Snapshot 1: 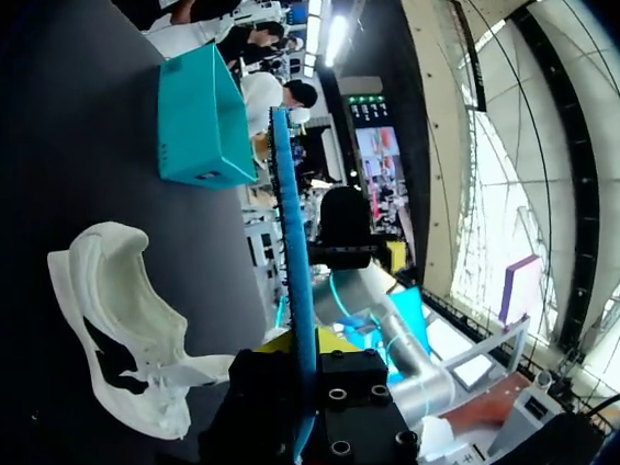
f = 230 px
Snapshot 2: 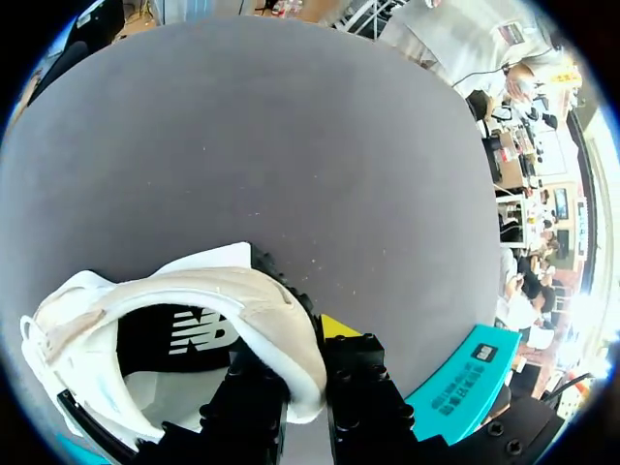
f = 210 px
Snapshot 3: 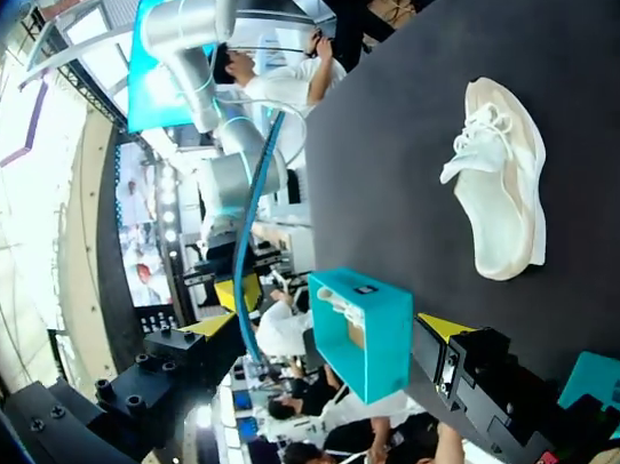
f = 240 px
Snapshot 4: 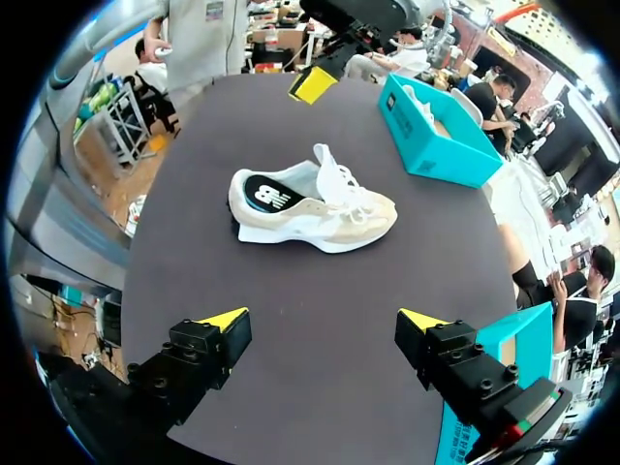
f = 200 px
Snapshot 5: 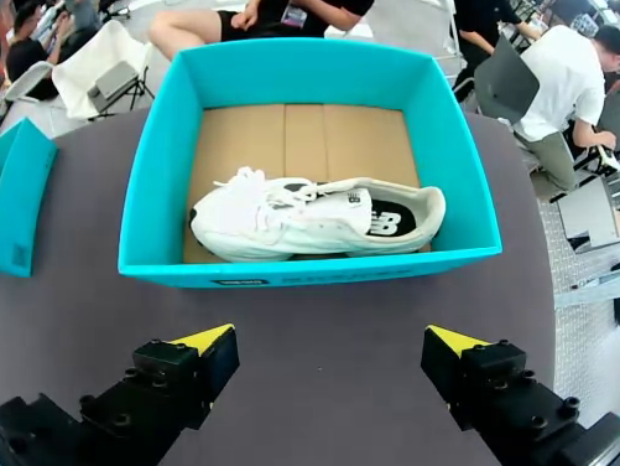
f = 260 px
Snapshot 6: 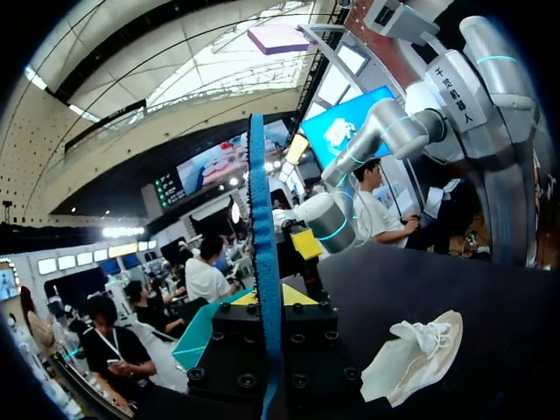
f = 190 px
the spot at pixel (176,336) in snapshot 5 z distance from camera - 0.3 m
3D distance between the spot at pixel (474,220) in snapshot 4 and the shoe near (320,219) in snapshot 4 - 0.5 m
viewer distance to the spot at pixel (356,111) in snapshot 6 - 1.5 m
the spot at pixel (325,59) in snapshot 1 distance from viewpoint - 5.9 m
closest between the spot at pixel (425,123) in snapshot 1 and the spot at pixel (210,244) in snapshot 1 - the spot at pixel (210,244) in snapshot 1
